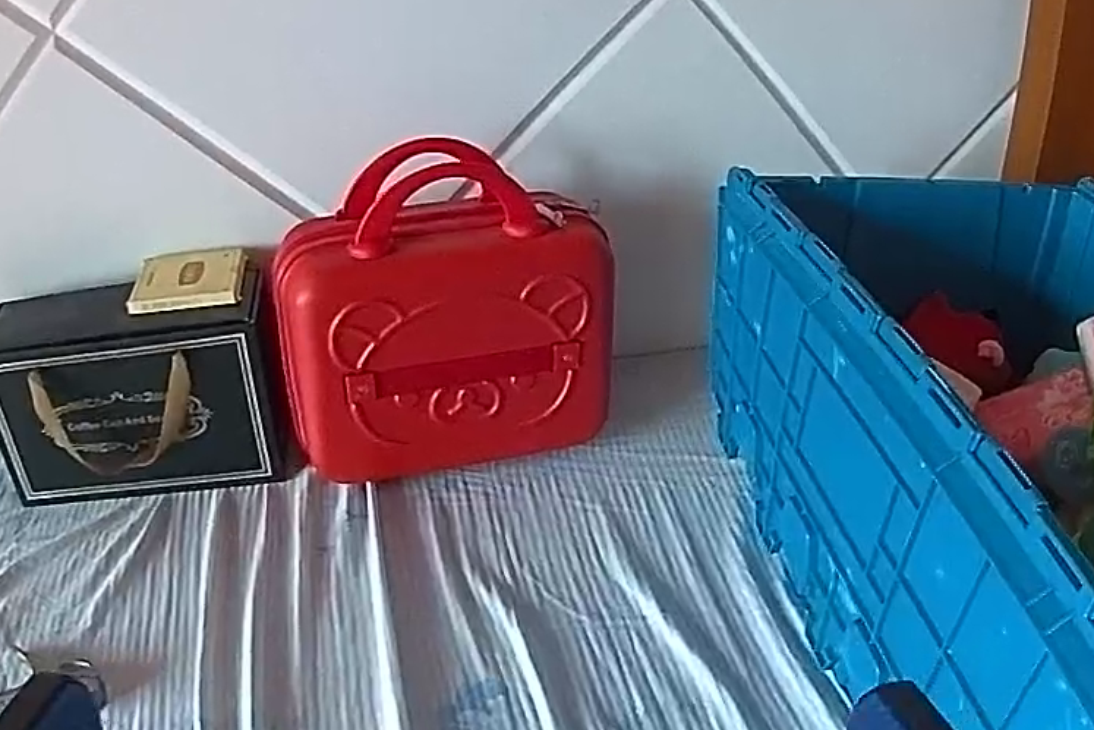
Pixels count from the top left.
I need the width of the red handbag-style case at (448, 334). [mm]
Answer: 288 mm or so.
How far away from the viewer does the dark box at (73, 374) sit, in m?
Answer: 0.753 m, roughly.
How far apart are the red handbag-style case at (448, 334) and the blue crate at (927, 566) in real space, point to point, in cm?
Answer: The distance is about 44.9 cm.
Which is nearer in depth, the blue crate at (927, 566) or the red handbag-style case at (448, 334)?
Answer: Going with the blue crate.
